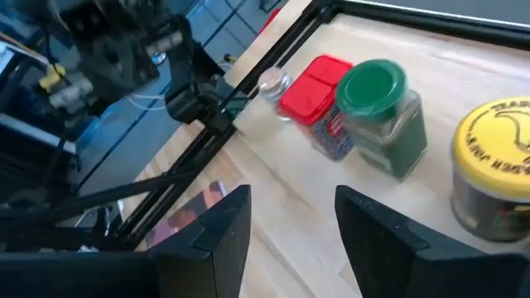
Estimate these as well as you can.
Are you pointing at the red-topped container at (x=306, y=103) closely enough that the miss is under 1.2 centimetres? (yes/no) No.
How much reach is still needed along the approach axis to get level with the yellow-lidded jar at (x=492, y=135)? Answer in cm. 2.4 centimetres or so.
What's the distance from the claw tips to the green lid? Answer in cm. About 11.0 centimetres straight-line.
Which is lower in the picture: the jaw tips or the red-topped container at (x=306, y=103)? The jaw tips are lower in the picture.
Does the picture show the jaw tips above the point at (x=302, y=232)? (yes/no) Yes.
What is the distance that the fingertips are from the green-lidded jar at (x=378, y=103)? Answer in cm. 9.9 centimetres.
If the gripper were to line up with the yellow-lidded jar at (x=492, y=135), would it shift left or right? Right, no doubt.
